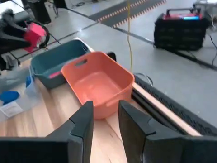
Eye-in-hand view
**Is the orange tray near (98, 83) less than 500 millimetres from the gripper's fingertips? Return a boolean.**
true

